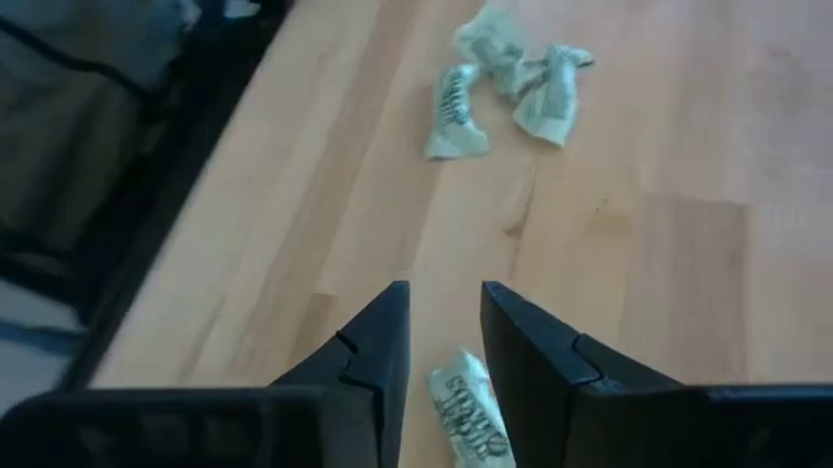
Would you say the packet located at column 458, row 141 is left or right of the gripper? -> right
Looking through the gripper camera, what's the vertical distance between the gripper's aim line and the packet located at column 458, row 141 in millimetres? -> up 23 millimetres
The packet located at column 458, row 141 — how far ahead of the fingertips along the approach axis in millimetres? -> about 119 millimetres
